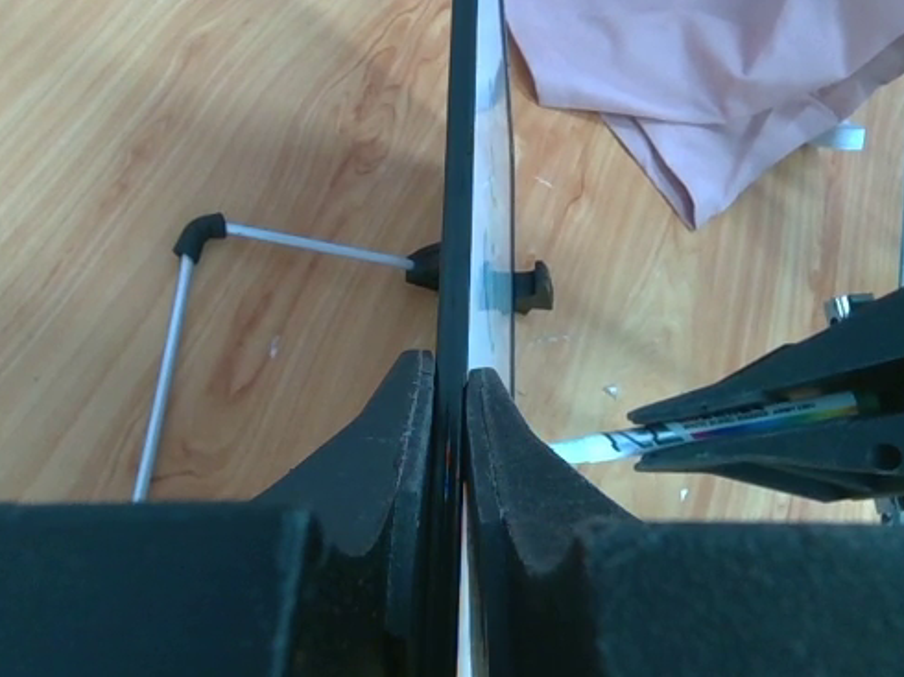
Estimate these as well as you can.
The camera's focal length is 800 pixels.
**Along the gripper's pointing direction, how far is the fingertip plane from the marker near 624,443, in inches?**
Around 2.1 inches

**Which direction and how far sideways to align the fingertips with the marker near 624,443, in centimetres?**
Right by 6.1 centimetres

